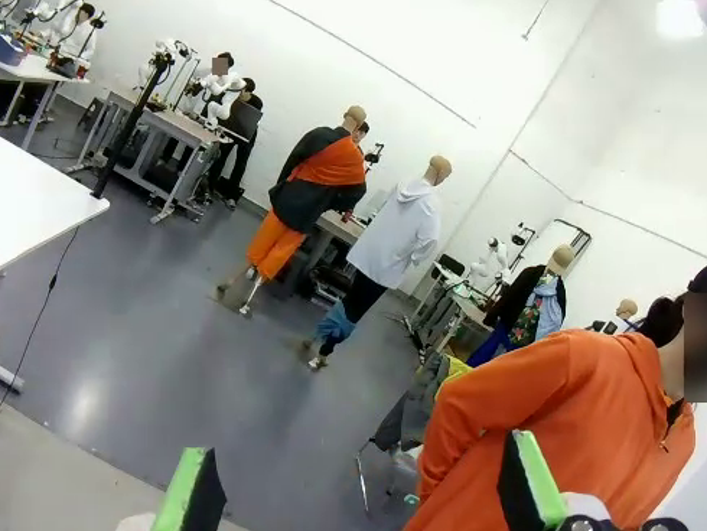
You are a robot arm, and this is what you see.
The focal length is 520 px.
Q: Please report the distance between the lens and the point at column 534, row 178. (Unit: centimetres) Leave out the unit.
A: 568.8
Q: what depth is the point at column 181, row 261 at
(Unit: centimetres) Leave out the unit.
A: 375.2
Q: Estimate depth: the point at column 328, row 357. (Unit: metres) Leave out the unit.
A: 3.761
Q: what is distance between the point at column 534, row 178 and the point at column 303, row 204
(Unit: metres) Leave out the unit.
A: 3.358
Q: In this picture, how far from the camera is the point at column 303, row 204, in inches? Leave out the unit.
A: 134.2
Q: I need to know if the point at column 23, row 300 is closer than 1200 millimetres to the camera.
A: No
